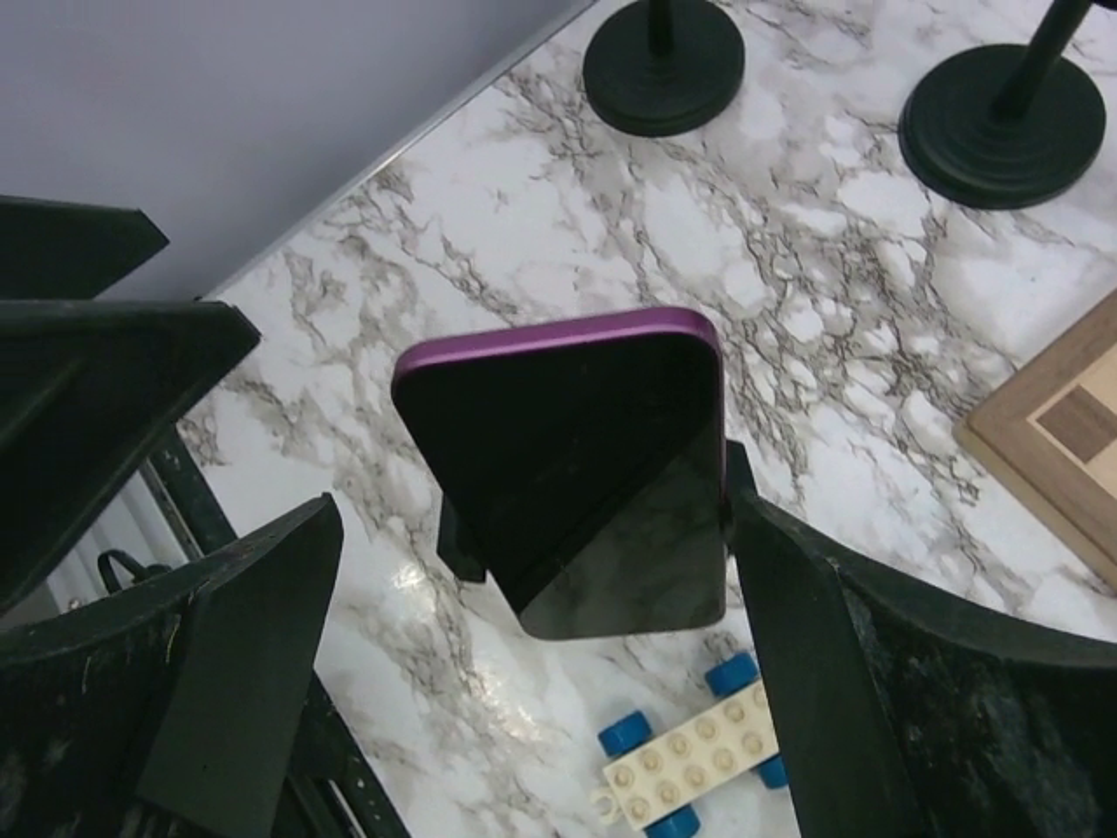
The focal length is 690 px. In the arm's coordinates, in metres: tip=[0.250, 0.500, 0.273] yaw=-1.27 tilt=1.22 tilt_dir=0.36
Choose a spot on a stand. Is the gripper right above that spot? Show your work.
Stand: at (1002, 126)
Going straight down, the gripper lands at: (560, 538)
Error right in the image ≈ 0.239 m
Error up in the image ≈ 0.268 m
Image right, in the arm's axes = (cos(yaw), sin(yaw)) = (cos(-1.27), sin(-1.27)) = (0.296, -0.955)
Image up, in the arm's axes = (-sin(yaw), cos(yaw)) = (0.955, 0.296)
Move = error right × image right + error up × image up = 0.239 × (0.296, -0.955) + 0.268 × (0.955, 0.296) = (0.327, -0.149) m
Goal = tip + move = (0.250, 0.500) + (0.327, -0.149) = (0.577, 0.351) m
Distance to move = √(0.327² + (-0.149)²) = 0.359 m
Lined up (within 0.02 m)? 0.359 ≥ 0.02, so no
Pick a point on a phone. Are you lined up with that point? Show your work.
Phone: at (568, 437)
Going straight down, the gripper lands at: (560, 538)
Error right in the image ≈ 0.007 m
Error up in the image ≈ 0.017 m
Image right, in the arm's axes = (cos(yaw), sin(yaw)) = (cos(-1.27), sin(-1.27)) = (0.296, -0.955)
Image up, in the arm's axes = (-sin(yaw), cos(yaw)) = (0.955, 0.296)
Move = error right × image right + error up × image up = 0.007 × (0.296, -0.955) + 0.017 × (0.955, 0.296) = (0.018, -0.002) m
Goal = tip + move = (0.250, 0.500) + (0.018, -0.002) = (0.268, 0.498) m
Distance to move = √(0.018² + (-0.002)²) = 0.018 m
Lined up (within 0.02 m)? 0.018 < 0.02, so yes
